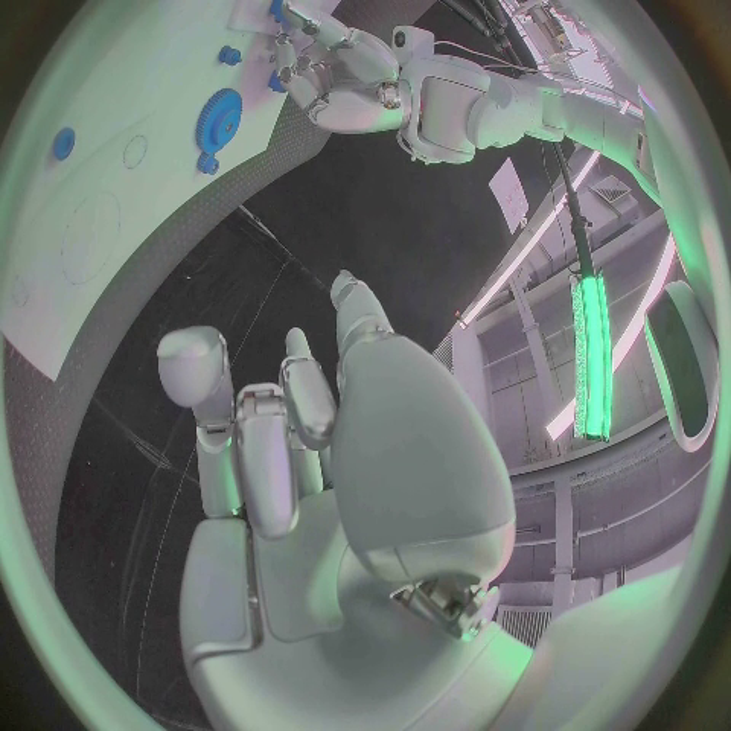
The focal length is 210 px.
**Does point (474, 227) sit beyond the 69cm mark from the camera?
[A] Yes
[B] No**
A

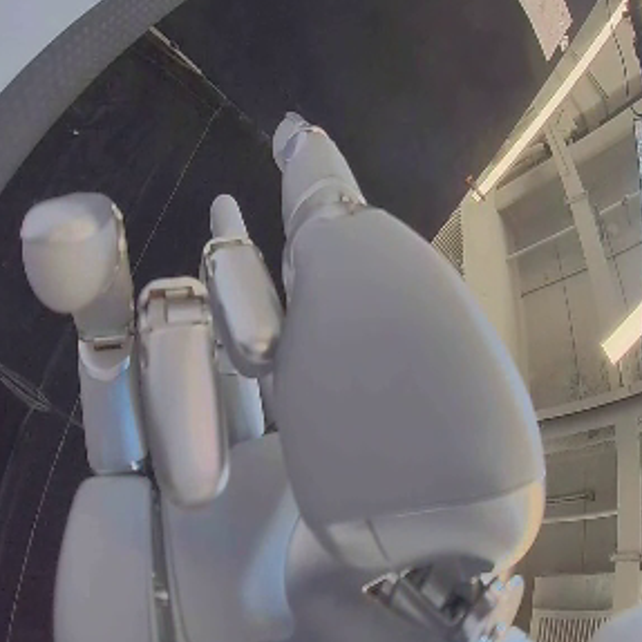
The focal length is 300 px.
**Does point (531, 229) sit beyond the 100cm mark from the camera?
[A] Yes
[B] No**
A

